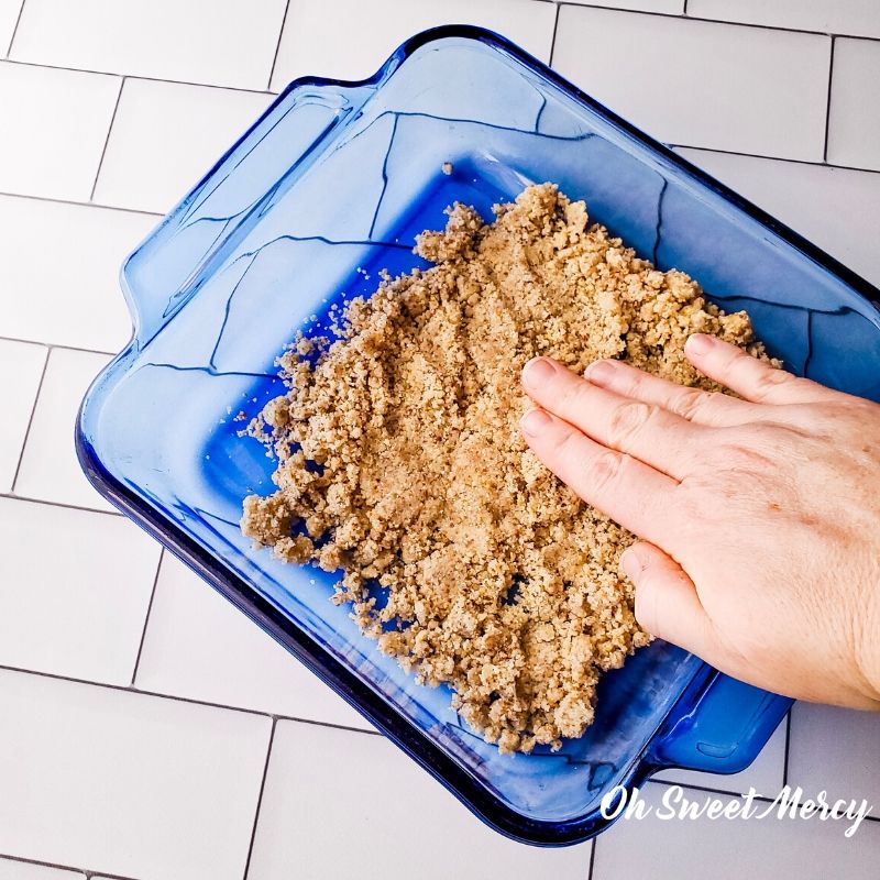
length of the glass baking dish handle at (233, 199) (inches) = 5
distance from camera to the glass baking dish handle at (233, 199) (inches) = 20
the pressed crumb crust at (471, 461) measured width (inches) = 8
